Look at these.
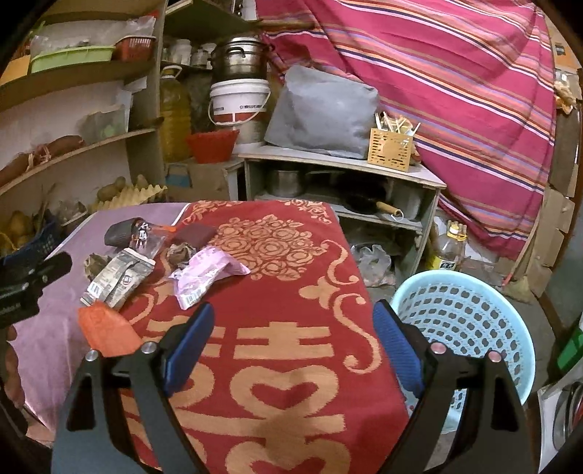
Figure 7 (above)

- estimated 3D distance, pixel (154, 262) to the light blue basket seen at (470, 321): 52 cm
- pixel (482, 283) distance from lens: 26 cm
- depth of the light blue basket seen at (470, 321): 28 cm
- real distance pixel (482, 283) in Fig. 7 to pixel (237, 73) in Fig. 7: 114 cm
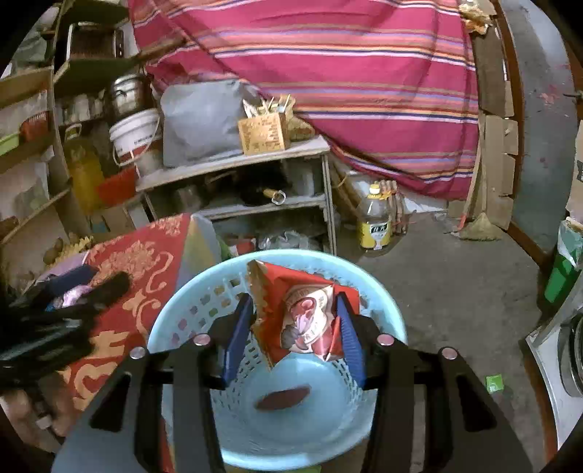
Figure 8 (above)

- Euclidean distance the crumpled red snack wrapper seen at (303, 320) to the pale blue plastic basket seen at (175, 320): 18 cm
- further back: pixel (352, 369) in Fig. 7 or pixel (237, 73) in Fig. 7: pixel (237, 73) in Fig. 7
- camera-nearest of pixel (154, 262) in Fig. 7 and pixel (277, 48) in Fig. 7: pixel (154, 262) in Fig. 7
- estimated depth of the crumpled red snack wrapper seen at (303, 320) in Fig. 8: 12 cm
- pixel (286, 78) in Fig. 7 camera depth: 76 cm
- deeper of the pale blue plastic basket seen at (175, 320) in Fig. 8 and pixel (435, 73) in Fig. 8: pixel (435, 73) in Fig. 8
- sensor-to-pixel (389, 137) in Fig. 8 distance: 95 cm
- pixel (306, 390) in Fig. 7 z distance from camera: 17 cm
